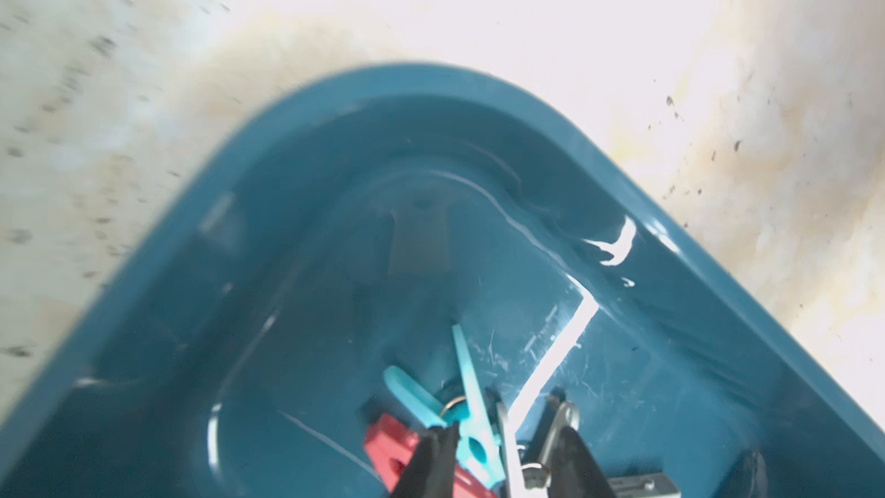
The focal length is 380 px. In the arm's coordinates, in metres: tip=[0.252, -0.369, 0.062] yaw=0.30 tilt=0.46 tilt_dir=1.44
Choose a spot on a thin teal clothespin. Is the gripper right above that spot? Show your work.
Thin teal clothespin: pixel (479, 450)
Going straight down, the gripper lands at: (466, 362)
Error right in the image ≈ 0.005 m
Error up in the image ≈ -0.032 m
Image right, in the arm's axes = (cos(yaw), sin(yaw)) = (cos(0.30), sin(0.30)) = (0.955, 0.296)
Image up, in the arm's axes = (-sin(yaw), cos(yaw)) = (-0.296, 0.955)
Move = error right * image right + error up * image up = 0.005 * (0.955, 0.296) + (-0.032) * (-0.296, 0.955) = (0.014, -0.029) m
Goal = tip + move = (0.252, -0.369) + (0.014, -0.029) = (0.266, -0.398) m
Length of the move = sqrt(0.014^2 + (-0.029)^2) = 0.032 m
Lined up (within 0.02 m)? 0.032 >= 0.02, so no
